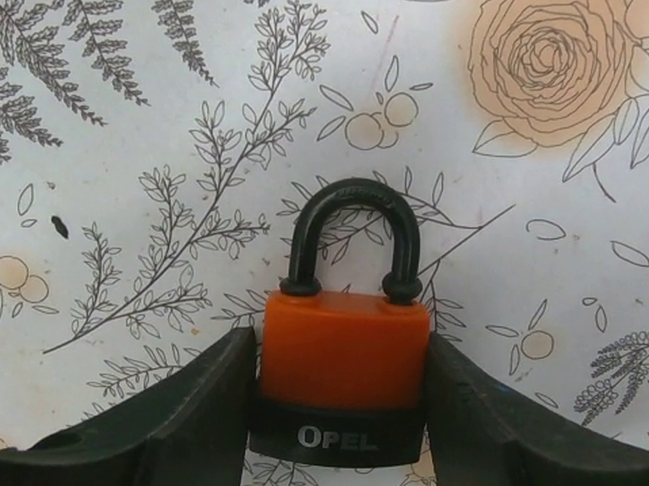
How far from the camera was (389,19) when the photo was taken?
12.9 centimetres

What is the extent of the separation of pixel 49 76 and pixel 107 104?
15 millimetres

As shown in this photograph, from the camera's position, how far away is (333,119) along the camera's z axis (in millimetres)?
135

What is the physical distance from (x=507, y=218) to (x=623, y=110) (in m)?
0.038

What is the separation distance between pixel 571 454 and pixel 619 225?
0.093 meters

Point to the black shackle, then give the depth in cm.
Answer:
[351, 228], 14.2 cm

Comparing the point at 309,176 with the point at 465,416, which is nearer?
the point at 465,416

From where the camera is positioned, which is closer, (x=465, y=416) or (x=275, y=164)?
(x=465, y=416)

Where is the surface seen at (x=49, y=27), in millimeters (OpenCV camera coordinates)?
(-67, -52, 134)

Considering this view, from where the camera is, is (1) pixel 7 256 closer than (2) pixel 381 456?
No

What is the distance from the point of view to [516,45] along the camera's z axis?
129mm

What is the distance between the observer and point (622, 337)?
0.478 feet

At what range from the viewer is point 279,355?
0.128 meters

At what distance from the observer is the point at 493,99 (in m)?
0.132

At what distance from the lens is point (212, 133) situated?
0.452 feet

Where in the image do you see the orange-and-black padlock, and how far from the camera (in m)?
(343, 356), 0.127 m

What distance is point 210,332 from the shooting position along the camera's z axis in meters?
0.151

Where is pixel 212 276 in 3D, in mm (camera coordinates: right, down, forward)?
(-31, 9, 147)

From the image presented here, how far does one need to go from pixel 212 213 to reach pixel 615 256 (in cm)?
10.9
